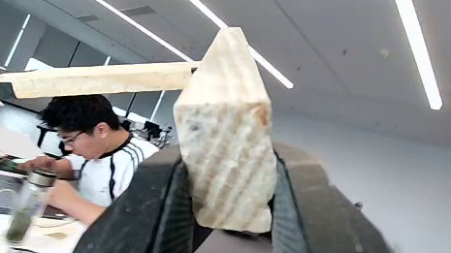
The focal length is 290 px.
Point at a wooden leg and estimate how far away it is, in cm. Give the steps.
Location: (223, 139)
Endpoints: (177, 136), (271, 128)
Size in pixels = sqrt((271 - 177)^2 + (136 - 128)^2) = 94 px
Actual size: about 2.5 cm
Distance = focal length * actual size / size in pixels = 290 * 2.5 / 94 = 7.7 cm
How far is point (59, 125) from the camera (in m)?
1.059
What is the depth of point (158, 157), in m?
0.082
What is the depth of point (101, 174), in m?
1.163
